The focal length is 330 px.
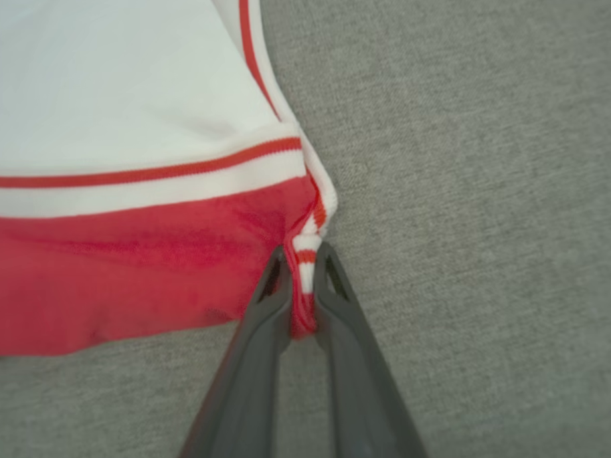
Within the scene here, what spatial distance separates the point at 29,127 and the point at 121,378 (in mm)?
93

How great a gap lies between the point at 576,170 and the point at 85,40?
17.2 centimetres

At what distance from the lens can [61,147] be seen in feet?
0.356

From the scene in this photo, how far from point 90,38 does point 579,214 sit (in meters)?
0.174

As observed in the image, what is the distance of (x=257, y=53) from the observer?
11.2cm

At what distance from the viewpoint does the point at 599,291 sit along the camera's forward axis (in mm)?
96

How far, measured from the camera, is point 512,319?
3.78 inches

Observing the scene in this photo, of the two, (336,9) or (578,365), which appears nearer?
(578,365)

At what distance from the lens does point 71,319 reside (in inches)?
3.84

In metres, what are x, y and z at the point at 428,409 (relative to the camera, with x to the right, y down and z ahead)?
(0.034, 0.050, 0.093)

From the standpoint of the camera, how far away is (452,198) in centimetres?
10.3

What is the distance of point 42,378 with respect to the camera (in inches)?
3.85

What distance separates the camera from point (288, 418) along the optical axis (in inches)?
3.72

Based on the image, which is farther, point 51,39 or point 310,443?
point 51,39

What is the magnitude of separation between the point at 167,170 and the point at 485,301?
104 millimetres

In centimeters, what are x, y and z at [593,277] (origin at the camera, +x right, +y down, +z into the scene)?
(8.3, 1.4, 9.7)

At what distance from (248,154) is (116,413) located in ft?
0.290

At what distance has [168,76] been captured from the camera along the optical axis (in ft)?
0.364

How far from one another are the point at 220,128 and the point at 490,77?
91 mm

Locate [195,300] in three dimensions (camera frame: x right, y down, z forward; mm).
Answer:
(-33, 21, 97)

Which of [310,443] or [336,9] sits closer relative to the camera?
[310,443]
